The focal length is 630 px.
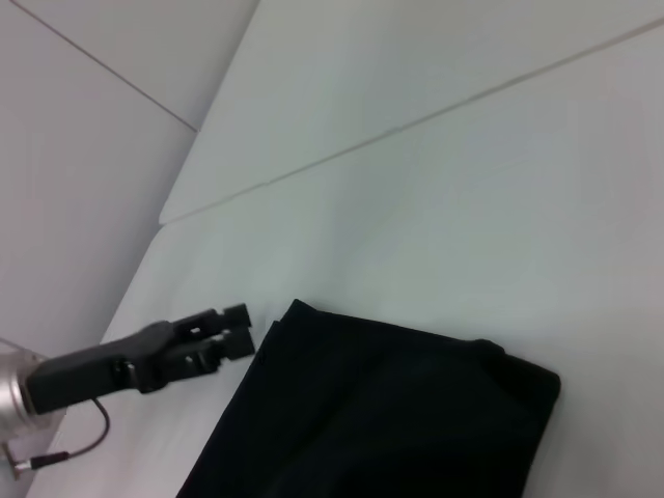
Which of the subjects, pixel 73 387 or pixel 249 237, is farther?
pixel 249 237

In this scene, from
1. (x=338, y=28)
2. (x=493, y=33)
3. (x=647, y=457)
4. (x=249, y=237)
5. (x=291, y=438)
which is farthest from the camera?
(x=338, y=28)

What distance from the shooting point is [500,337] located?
0.327 meters

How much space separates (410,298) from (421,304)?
13 mm

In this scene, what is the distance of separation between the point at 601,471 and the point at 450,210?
195 mm

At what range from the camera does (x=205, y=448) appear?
451mm

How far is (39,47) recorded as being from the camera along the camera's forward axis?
0.843 m

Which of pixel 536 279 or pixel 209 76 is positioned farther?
pixel 209 76

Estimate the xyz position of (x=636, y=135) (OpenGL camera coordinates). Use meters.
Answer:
(0.154, 0.060, -0.328)

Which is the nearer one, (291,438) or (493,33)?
(291,438)

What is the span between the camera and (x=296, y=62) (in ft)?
2.561

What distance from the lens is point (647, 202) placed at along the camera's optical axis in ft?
0.993

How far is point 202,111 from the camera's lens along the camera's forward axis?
0.990 m

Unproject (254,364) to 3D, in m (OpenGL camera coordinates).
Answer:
(-0.062, -0.083, -0.465)

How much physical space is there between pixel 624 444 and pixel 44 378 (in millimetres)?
366

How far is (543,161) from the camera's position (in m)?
0.370

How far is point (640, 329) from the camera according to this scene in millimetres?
274

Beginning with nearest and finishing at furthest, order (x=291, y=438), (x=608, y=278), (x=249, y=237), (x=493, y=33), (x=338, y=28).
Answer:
(x=608, y=278), (x=291, y=438), (x=493, y=33), (x=249, y=237), (x=338, y=28)

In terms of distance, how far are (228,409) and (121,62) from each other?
640 mm

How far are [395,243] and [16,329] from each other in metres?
0.586

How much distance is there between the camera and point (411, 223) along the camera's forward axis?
43.4 cm

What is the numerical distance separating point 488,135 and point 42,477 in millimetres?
628

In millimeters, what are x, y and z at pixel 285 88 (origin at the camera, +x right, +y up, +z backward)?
(-63, 197, -761)
